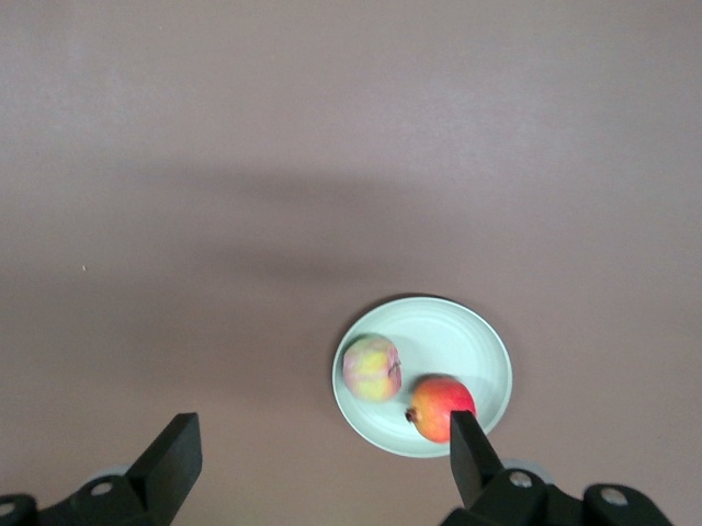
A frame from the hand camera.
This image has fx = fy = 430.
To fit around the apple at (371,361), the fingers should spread 6.7 centimeters.
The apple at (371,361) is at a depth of 49.3 centimeters.
